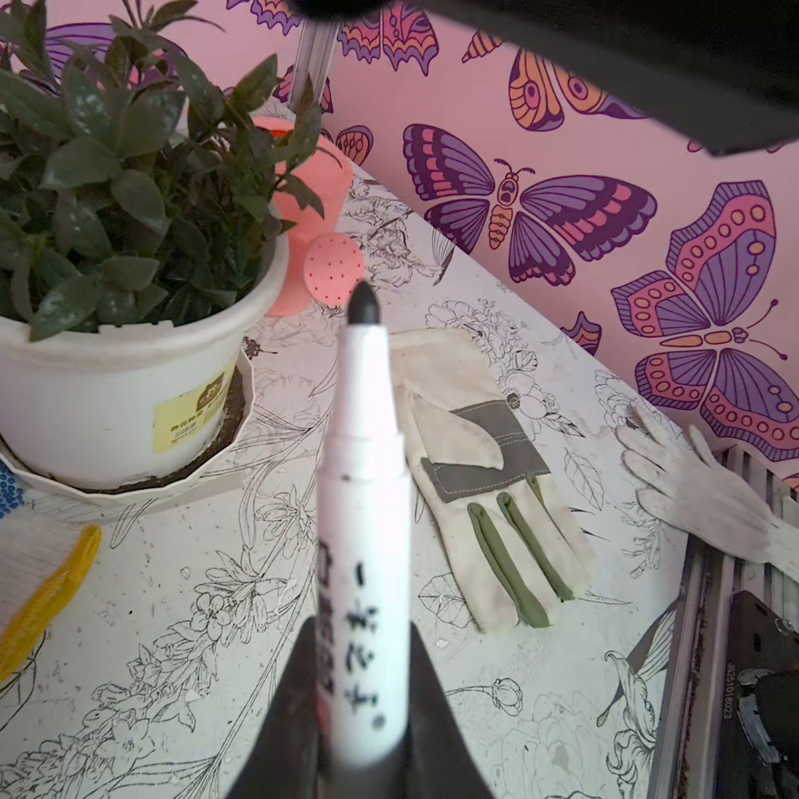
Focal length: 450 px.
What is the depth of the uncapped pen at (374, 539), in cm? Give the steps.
Actual span ≈ 1.2 cm
Opposite edges: (317, 538), (412, 541)
Span in the image = √((412 - 317)² + (541 - 538)²) = 95 px
Distance = focal length · actual span / span in the image = 450 · 1.2 / 95 = 5.7 cm
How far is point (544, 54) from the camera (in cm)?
6.0
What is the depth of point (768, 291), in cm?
45.9
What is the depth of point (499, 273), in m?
0.627
